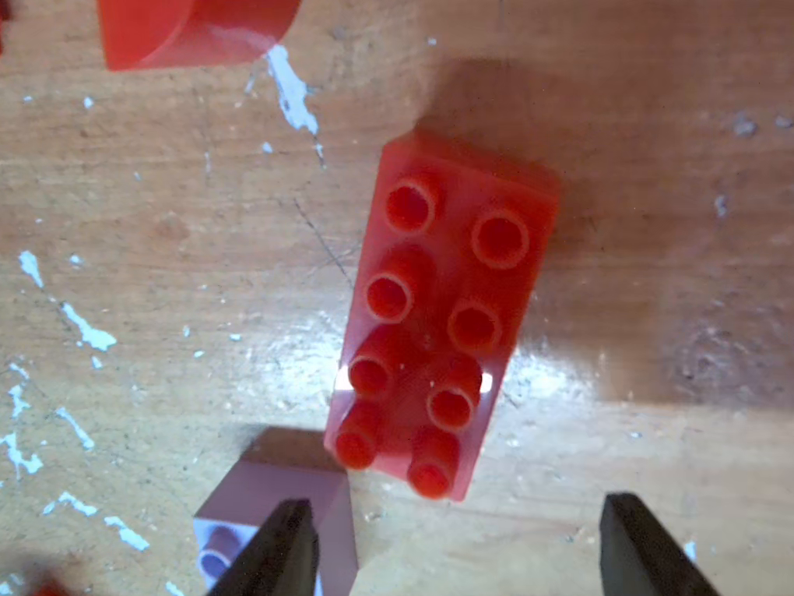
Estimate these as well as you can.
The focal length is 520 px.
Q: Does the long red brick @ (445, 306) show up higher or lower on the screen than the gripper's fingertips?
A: In the image, the long red brick @ (445, 306) appears higher than the gripper's fingertips.
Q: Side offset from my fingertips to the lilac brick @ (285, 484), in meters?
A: Should be 0.045 meters left.
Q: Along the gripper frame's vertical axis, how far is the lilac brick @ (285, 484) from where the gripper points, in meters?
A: It's 0.026 meters down in the gripper's frame.
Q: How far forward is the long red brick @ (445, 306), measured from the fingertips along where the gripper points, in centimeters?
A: It's 1.6 centimeters.
